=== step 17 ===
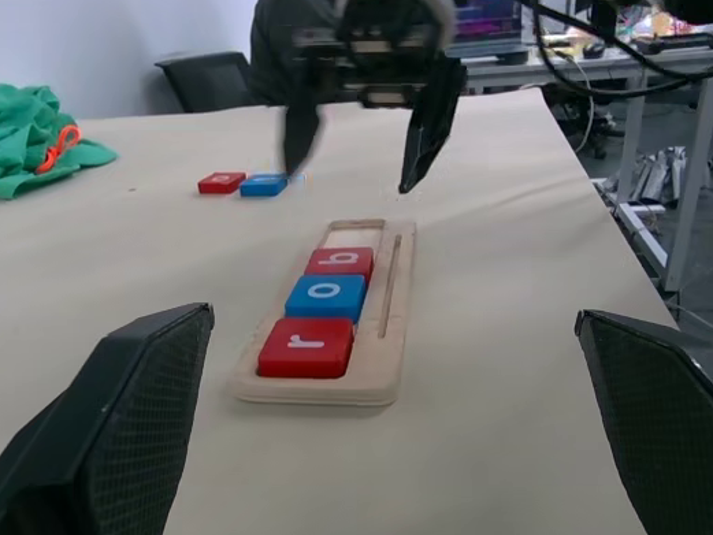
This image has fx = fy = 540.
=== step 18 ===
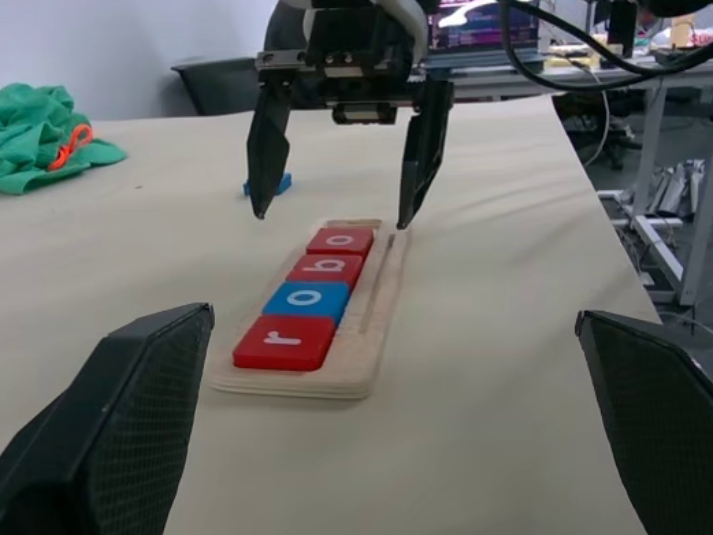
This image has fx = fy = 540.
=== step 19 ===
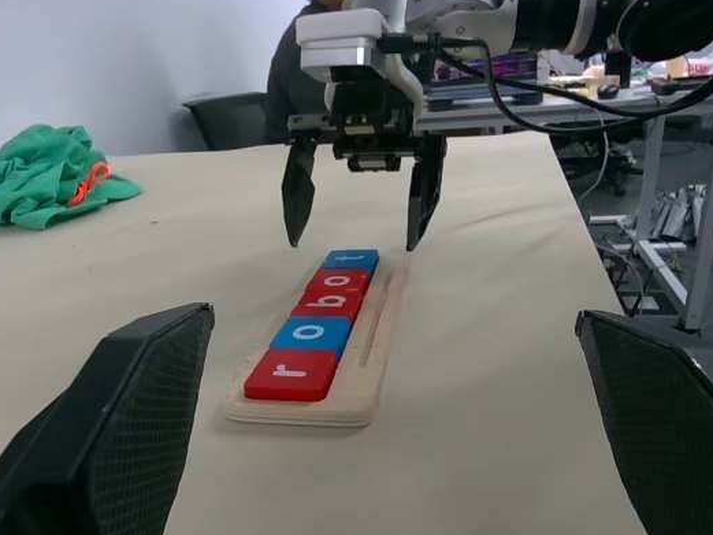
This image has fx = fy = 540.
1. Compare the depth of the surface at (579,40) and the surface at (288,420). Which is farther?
The surface at (579,40)
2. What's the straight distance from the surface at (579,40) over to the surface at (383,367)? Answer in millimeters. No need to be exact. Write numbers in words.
Two hundred fifty-three millimetres
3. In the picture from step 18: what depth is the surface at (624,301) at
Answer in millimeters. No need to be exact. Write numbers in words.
Two hundred twenty-four millimetres
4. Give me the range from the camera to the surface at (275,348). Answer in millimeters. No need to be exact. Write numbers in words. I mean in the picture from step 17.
One hundred eighty-nine millimetres
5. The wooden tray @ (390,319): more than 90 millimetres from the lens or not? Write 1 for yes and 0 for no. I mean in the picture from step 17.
1
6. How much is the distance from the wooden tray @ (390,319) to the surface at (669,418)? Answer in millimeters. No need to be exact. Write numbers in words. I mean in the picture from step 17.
One hundred forty-two millimetres
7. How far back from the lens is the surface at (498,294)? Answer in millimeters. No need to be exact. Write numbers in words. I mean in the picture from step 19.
Two hundred eighty-two millimetres
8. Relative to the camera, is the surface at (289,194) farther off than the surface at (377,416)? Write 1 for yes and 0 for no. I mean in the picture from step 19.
1
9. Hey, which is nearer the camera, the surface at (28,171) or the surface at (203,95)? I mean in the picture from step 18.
The surface at (28,171)
